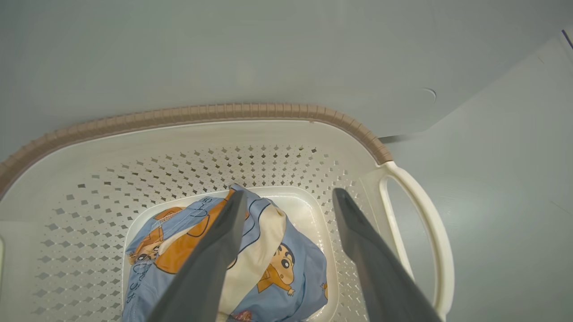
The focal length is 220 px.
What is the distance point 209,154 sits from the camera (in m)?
0.210

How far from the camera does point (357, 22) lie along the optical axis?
0.118 meters

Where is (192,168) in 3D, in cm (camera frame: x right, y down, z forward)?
(-9.9, -0.3, 22.9)

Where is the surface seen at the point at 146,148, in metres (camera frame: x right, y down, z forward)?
(-0.116, -0.019, 0.179)

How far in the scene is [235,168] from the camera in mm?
240

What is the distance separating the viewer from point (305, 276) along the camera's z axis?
0.238m

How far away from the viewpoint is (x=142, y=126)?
161 mm

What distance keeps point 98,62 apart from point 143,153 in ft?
0.293

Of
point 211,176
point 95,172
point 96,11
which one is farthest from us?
point 211,176

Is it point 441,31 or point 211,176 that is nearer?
point 441,31

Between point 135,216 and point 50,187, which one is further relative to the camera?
point 135,216

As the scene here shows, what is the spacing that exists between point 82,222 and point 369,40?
10.82 inches

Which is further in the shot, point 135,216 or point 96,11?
point 135,216

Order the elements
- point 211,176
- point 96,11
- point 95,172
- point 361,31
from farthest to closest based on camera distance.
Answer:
point 211,176, point 95,172, point 361,31, point 96,11

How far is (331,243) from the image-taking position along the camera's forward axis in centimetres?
27.5

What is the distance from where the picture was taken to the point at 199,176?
0.795ft

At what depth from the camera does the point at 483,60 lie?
0.176 meters

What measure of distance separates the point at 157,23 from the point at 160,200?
8.53 inches

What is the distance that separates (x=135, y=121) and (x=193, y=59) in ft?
0.241

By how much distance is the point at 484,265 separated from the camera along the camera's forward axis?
1.158ft

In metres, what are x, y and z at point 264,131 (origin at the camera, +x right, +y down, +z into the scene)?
(-0.019, -0.035, 0.191)

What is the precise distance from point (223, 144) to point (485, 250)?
463mm

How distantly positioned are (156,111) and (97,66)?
0.153 feet
